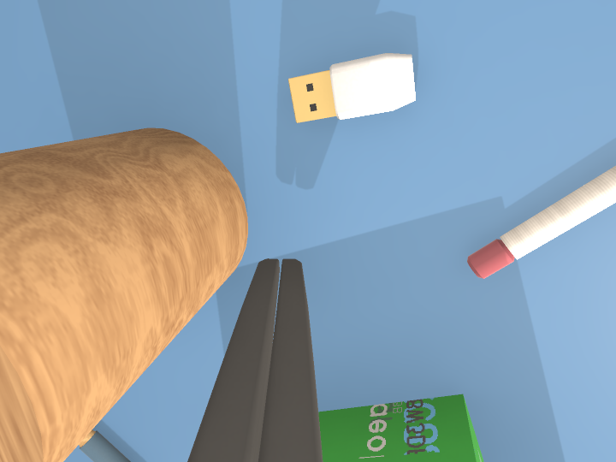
### In this image, which is closer: the USB stick at (354, 88) or the cylinder at (102, 274)?
In the depth comparison of the USB stick at (354, 88) and the cylinder at (102, 274), the closer one is the cylinder.

### Camera-to-point (369, 174) range? In m, please.
Point (369, 174) is at a depth of 0.118 metres.

### Please compare point (581, 74) and point (324, 322) and say which is nearer to the camera.
Between point (581, 74) and point (324, 322), the lens is nearest to point (581, 74).

### How far is point (155, 69) from me, looking through this camera? In m, please.
Point (155, 69) lies at roughly 0.121 metres from the camera.

### Taking depth into account, what's the distance between the cylinder at (102, 274) and the USB stick at (354, 88)? In m, please.
The distance from the cylinder at (102, 274) to the USB stick at (354, 88) is 0.074 metres.

### Estimate the real-world distance between point (581, 442) and point (324, 322). In m, please.
The distance of point (581, 442) from point (324, 322) is about 0.096 metres.

